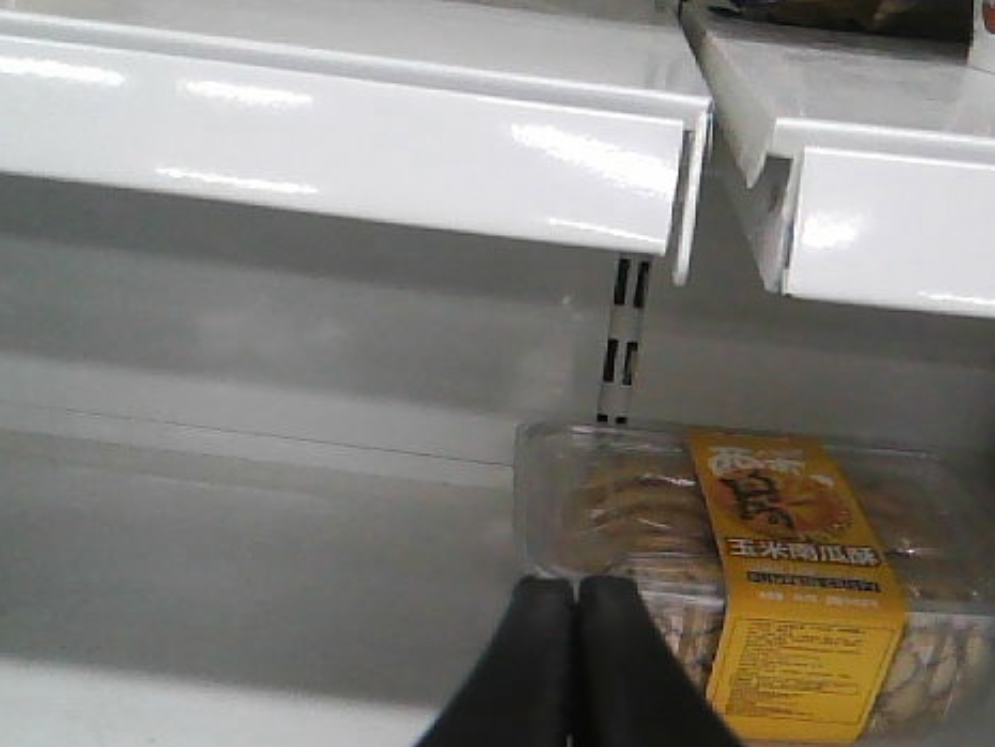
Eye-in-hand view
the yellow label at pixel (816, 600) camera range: 424mm.
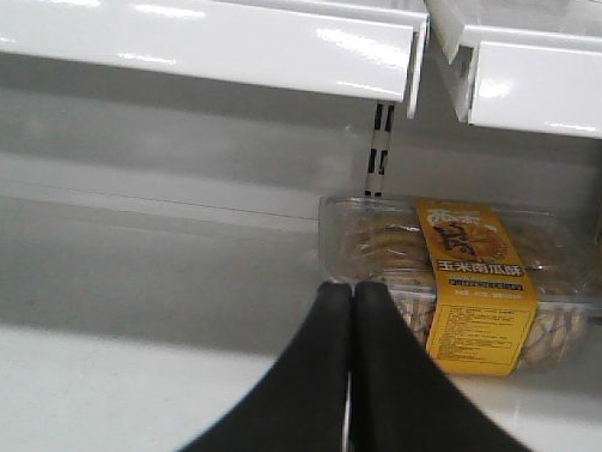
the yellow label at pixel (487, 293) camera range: 425mm.
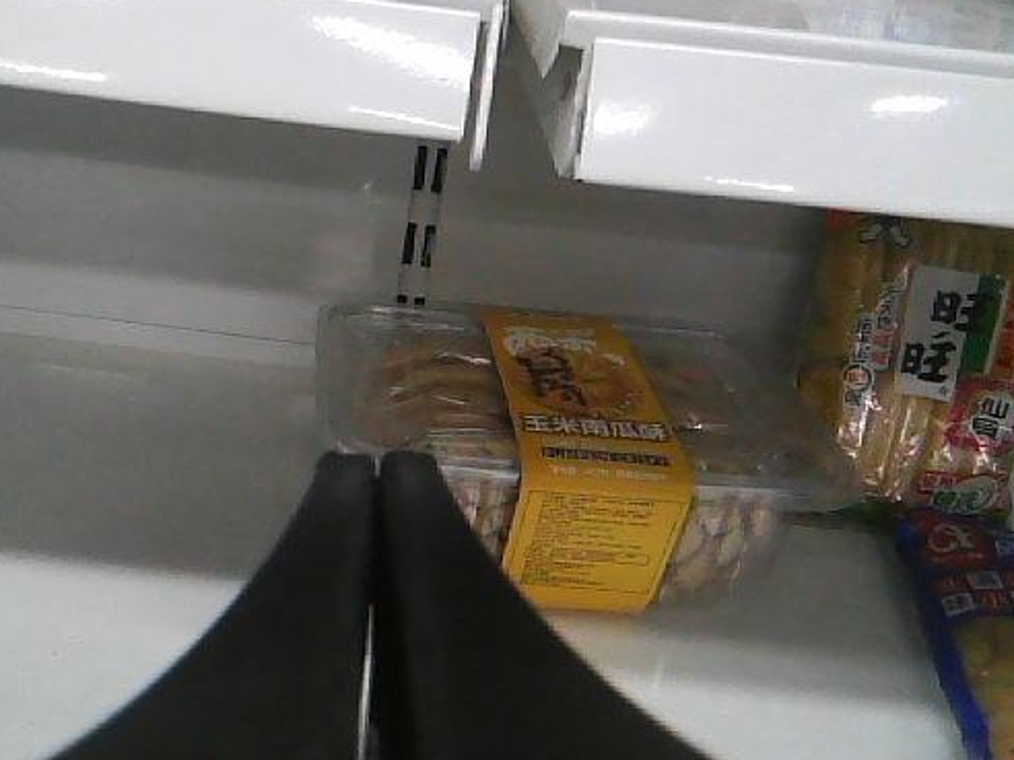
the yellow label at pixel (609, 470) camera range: 426mm.
